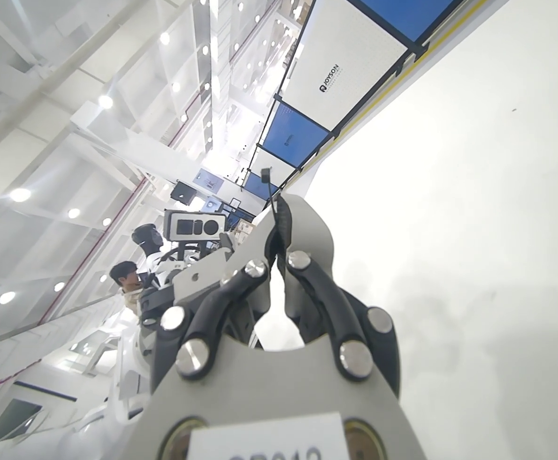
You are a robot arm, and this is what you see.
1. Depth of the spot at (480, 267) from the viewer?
About 15.5 centimeters from the camera.
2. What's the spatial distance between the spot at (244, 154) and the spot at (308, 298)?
About 589.0 centimeters apart.
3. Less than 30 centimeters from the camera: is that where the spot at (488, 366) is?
Yes
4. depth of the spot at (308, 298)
Around 8.5 centimeters.
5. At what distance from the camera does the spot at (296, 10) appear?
About 439.8 centimeters from the camera.
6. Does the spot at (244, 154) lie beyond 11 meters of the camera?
No
